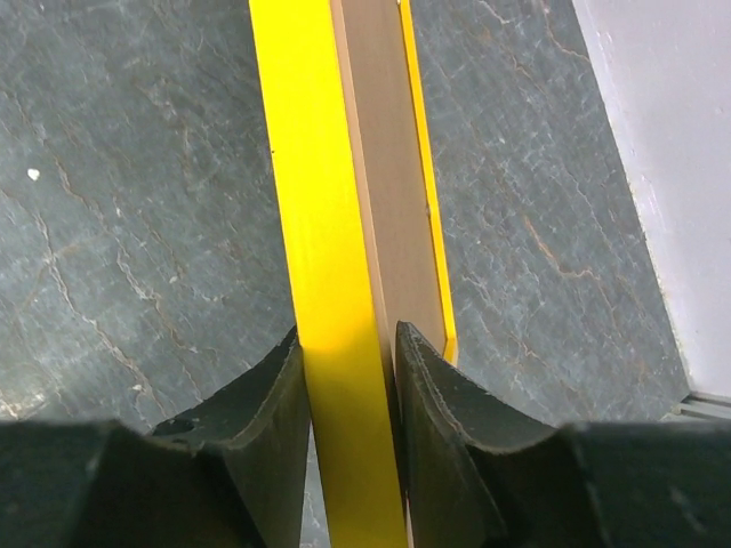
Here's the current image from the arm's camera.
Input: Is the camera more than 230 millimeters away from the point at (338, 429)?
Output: no
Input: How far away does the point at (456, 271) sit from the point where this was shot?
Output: approx. 46.3 centimeters
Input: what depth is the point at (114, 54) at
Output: approx. 34.2 centimeters
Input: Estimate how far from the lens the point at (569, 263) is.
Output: approx. 52.7 centimeters
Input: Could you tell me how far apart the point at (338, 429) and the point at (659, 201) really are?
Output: approx. 58.5 centimeters
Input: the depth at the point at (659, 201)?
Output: approx. 57.4 centimeters
